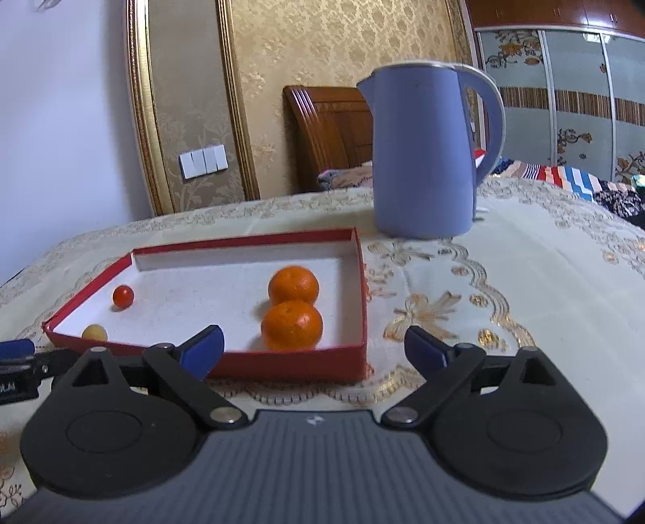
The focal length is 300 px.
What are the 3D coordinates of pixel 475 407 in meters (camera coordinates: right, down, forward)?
(0.036, 0.034, 0.053)

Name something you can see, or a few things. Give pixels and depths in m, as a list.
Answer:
- small yellow fruit [94,332]: 0.221 m
- blue kettle [427,152]: 0.336 m
- red tomato [122,296]: 0.292 m
- red shallow box [282,362]: 0.174 m

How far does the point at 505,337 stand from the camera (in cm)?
18.8

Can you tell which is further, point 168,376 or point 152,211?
point 152,211

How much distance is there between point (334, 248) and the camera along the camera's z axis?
0.341 metres

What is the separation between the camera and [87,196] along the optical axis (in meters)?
0.806

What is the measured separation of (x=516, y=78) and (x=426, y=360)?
12.091 feet

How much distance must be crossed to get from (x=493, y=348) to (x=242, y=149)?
107.9cm

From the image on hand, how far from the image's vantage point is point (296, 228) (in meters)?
0.460

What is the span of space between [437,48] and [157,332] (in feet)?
8.650

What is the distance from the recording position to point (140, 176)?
3.042 ft

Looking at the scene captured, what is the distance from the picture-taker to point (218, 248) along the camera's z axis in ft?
1.184

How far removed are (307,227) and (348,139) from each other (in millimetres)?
1003

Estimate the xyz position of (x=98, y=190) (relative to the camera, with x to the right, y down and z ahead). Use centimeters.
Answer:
(-74.7, -22.6, 83.1)

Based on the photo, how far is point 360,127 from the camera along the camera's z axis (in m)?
1.362

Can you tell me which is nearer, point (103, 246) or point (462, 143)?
point (462, 143)

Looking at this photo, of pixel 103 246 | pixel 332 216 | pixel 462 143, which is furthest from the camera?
pixel 103 246

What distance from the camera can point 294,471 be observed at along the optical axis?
0.136 feet
